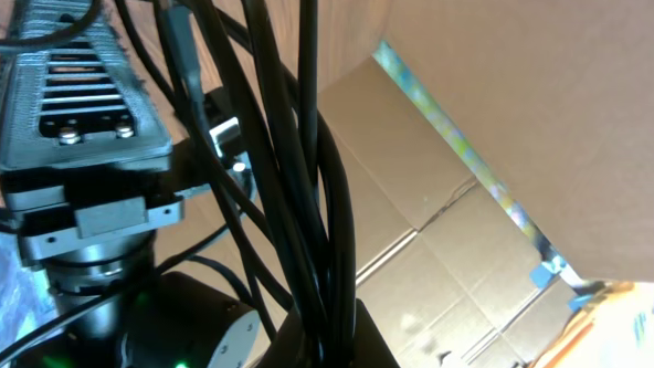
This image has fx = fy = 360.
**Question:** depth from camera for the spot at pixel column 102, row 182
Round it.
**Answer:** 0.17 metres.

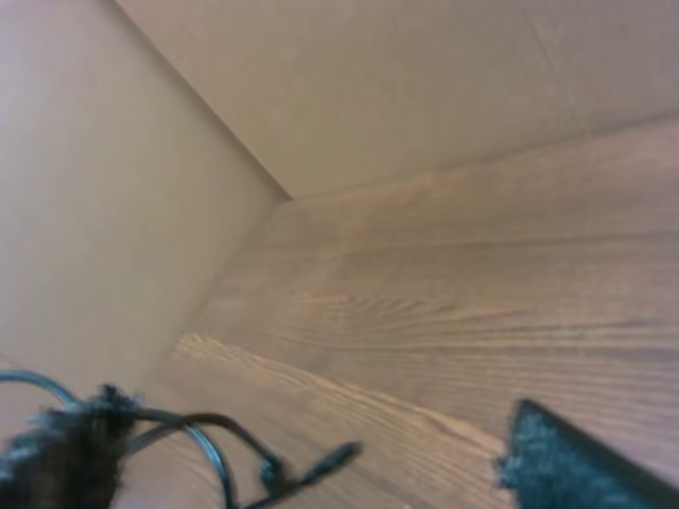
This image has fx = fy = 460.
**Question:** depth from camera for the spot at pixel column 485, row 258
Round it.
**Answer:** 0.53 metres.

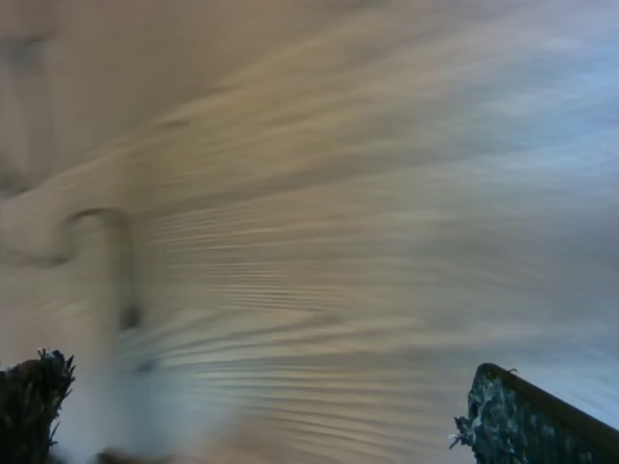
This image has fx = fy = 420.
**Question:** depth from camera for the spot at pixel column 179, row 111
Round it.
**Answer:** 0.32 metres.

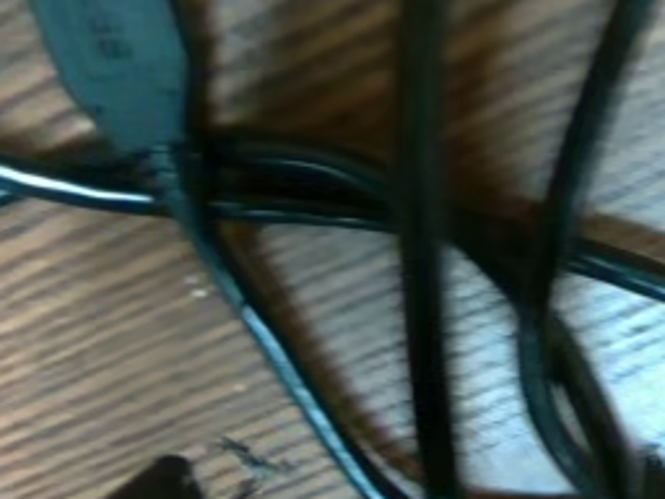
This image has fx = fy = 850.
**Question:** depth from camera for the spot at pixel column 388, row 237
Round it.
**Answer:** 0.12 metres.

